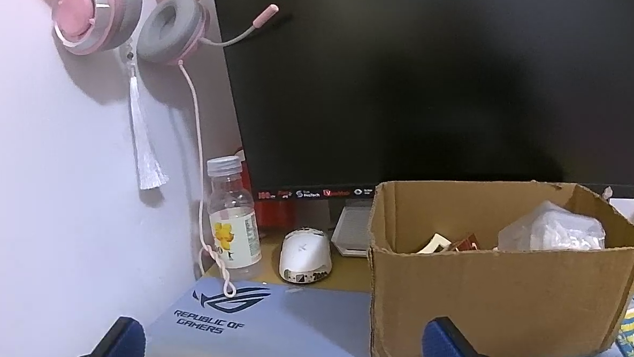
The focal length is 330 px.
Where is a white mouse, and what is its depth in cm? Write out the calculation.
Pixel: (305, 257)
Opposite edges: (280, 255), (330, 255)
Size in pixels = 330 − 280 = 50 px
True size ≈ 5.9 cm
Distance = focal length × true size / size in pixels = 330 × 5.9 / 50 = 38.9 cm
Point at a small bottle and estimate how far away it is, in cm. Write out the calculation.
Pixel: (234, 230)
Opposite edges: (223, 157), (241, 279)
Size in pixels = √((241 − 223)² + (279 − 157)²) = 123 px
True size ≈ 14.7 cm
Distance = focal length × true size / size in pixels = 330 × 14.7 / 123 = 39.4 cm
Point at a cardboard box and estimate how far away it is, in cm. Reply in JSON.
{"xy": [525, 308], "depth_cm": 17.0}
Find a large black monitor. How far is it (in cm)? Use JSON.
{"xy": [459, 27], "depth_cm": 23.8}
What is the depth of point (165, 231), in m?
0.41
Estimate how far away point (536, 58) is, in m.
0.22
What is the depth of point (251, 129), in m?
0.35
